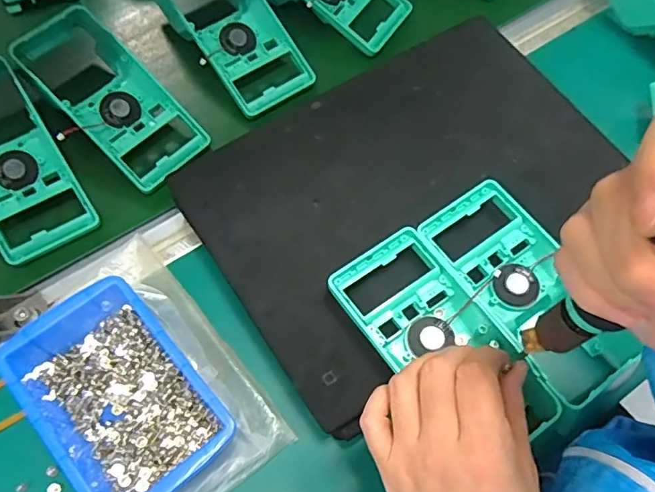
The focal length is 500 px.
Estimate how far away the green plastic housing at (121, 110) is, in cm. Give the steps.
Edge pixels: (40, 24), (181, 168)
Physical size ~ 18.3 cm
Apparent size = sqrt((181 - 40)**2 + (168 - 24)**2) = 202 px
Depth = focal length * physical size / apparent size = 500 * 18.3 / 202 = 45.3 cm
